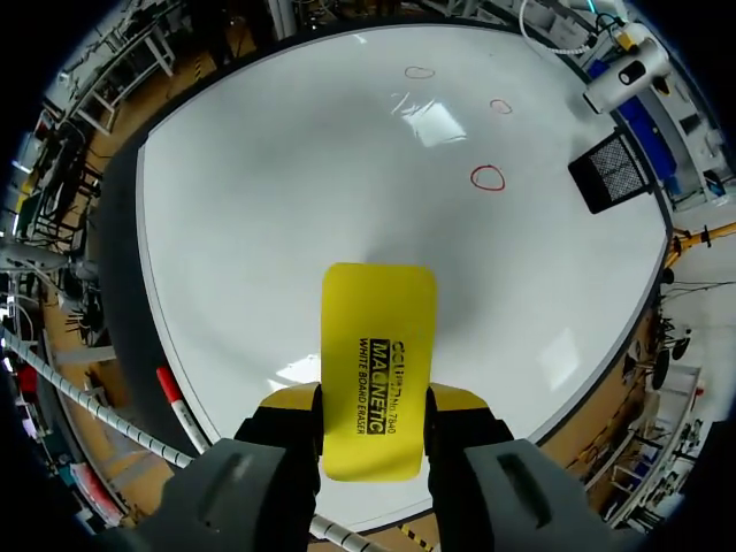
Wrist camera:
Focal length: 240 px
Input: Please report the distance between the lens and the surface at <521, 189>.
Output: About 197 mm
Input: Can you tell me whether the surface at <408, 376> or the surface at <370, 183> is closer to the camera?
Output: The surface at <408, 376>
Input: What distance separates the surface at <552, 300> from the camera?
Output: About 187 mm
Input: From where this photo was taken, how far away is the surface at <473, 390>?
Output: About 176 mm
